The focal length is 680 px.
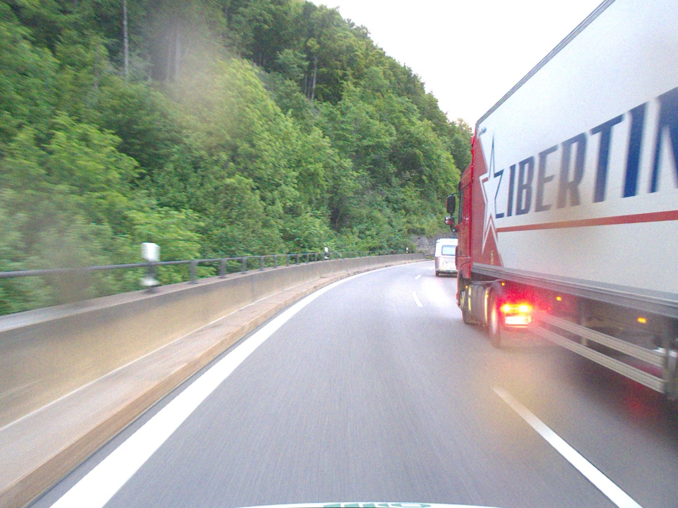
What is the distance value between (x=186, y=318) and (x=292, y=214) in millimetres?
55262

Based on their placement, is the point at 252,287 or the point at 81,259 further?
the point at 81,259

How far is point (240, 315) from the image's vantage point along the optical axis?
46.2ft

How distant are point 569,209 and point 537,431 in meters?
2.70

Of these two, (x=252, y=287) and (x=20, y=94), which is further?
(x=20, y=94)

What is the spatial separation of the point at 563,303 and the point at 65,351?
5725 millimetres

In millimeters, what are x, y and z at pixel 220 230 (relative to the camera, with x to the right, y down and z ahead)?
(-8537, -1618, 49361)

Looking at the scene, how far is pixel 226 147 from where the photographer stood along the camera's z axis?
65.9 m

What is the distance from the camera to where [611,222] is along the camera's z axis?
6576mm

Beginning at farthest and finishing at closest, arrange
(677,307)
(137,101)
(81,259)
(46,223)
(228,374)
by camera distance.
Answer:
(137,101), (46,223), (81,259), (228,374), (677,307)

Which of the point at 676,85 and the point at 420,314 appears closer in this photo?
the point at 676,85

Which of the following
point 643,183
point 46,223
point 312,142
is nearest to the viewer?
point 643,183

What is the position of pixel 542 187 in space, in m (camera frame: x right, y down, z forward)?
(2.62, -0.81, 8.82)

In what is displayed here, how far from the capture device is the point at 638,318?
7363mm

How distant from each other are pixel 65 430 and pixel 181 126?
6019 cm

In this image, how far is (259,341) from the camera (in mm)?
11272

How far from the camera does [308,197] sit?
216 ft

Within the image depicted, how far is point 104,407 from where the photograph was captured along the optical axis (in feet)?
19.0

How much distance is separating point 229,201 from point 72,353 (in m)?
46.9

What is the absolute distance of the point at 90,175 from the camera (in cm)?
3871

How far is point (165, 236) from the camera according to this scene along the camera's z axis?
36.4 metres

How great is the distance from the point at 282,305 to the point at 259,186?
47.3m

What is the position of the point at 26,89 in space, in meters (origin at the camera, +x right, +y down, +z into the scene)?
(-21.03, -10.52, 45.95)
